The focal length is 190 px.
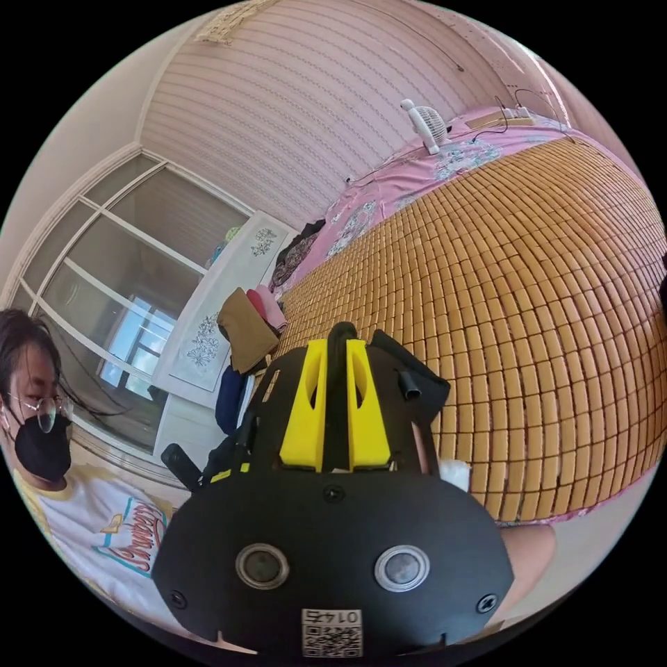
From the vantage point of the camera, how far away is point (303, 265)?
1.101 metres

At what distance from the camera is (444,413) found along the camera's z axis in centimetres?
24.0

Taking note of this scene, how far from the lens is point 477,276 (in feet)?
0.934

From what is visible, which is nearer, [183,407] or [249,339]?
[249,339]

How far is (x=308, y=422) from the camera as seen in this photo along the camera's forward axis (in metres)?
0.070

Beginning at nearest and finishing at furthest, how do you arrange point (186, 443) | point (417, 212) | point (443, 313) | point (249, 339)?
1. point (443, 313)
2. point (417, 212)
3. point (249, 339)
4. point (186, 443)

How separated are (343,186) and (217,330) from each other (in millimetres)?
1571

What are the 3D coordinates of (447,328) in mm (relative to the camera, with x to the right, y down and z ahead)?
(189, -21, 292)

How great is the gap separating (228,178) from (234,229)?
1.800 feet

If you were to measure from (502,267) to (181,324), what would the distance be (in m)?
1.579

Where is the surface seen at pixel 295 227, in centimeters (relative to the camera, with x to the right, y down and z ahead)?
(-39.9, -117.8, 180.0)

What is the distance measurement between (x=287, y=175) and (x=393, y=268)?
1.629 m

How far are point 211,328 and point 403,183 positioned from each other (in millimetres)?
1415

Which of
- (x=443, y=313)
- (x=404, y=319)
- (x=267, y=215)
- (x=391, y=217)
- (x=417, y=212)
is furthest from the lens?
(x=267, y=215)

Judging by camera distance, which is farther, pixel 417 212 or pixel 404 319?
pixel 417 212

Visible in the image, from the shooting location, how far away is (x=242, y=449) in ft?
0.196

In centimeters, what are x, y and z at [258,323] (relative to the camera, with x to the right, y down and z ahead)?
(-31.6, -7.5, 77.1)

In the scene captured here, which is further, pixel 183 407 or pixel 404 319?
pixel 183 407

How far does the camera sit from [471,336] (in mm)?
256

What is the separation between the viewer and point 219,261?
1324 mm

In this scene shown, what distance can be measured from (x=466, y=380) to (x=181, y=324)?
1511 millimetres

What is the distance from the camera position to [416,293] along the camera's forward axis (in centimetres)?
38.3

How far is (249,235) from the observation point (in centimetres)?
151.8
